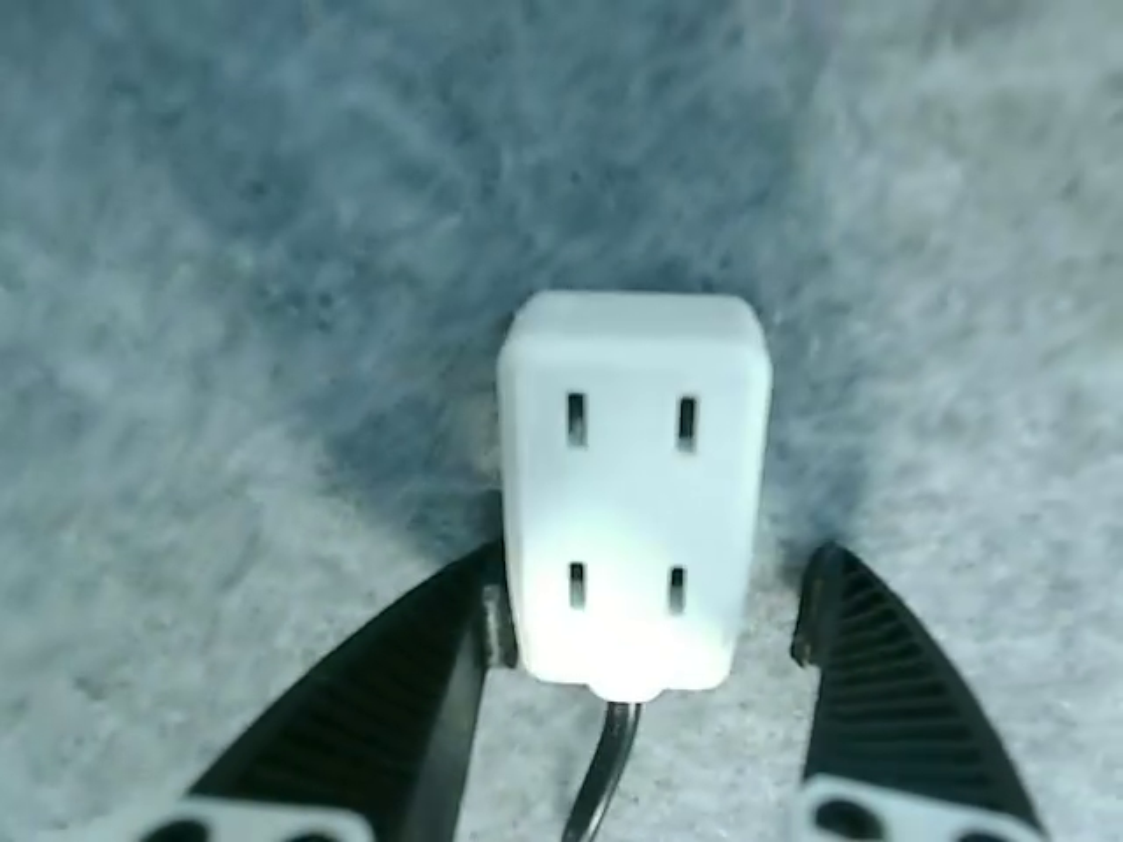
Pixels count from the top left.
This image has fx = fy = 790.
Distance of the white outlet socket block near x=634, y=393 from the lens? [centimetres] 9.3 cm
Let me know whether the white outlet socket block near x=634, y=393 exceeds 1 cm in width. Write 1 for yes and 0 for no. 1
The white outlet socket block near x=634, y=393 — real length? [centimetres] 5.8 cm
